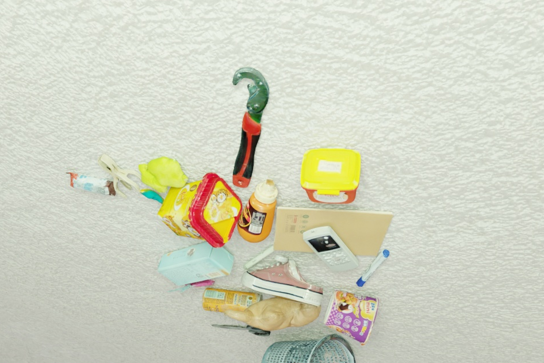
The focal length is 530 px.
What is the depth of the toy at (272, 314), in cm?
122.0
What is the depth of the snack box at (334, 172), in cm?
85.9
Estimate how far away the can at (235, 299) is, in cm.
132.9
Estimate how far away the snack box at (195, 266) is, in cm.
121.9
